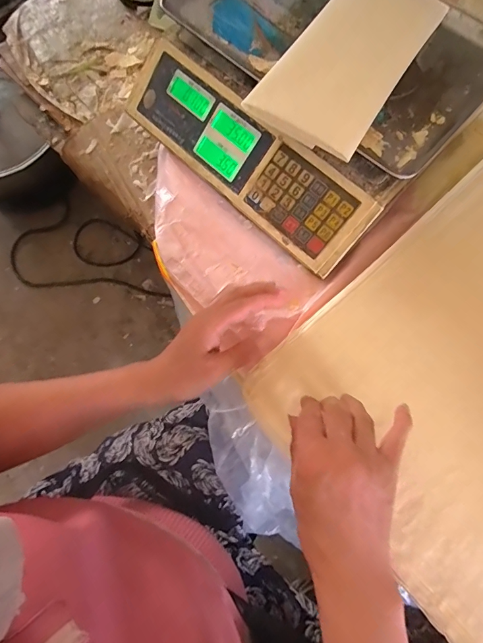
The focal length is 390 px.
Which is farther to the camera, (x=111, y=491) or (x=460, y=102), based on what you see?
(x=111, y=491)

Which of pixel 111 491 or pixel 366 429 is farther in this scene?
pixel 111 491

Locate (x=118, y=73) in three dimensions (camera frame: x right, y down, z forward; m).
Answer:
(-0.204, -0.411, 0.596)

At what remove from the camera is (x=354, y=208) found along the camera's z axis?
38.8 centimetres

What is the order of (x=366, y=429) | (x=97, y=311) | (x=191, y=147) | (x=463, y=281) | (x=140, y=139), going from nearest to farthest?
(x=366, y=429)
(x=463, y=281)
(x=191, y=147)
(x=140, y=139)
(x=97, y=311)

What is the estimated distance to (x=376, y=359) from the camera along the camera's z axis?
390mm

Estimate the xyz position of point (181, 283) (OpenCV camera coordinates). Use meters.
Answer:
(-0.068, -0.045, 0.432)

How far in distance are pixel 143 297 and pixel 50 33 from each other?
57.3 centimetres

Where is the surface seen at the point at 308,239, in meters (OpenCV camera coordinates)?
(0.072, -0.090, 0.417)

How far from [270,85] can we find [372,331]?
26.1 centimetres

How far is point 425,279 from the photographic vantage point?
0.41 m

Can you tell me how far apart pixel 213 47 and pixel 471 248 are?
36.1cm

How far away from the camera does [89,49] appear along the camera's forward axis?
1.997 feet

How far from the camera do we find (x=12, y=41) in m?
0.61

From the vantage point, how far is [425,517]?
34.9cm

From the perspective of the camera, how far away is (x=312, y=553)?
274mm

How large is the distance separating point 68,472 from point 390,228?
1.577 ft

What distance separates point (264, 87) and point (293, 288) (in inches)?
8.17

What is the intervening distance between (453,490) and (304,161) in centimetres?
33.5

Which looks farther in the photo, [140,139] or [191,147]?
[140,139]

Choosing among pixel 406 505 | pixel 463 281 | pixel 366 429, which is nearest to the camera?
pixel 366 429

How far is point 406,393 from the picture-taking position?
37.7 cm

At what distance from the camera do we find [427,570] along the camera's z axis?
1.108 feet
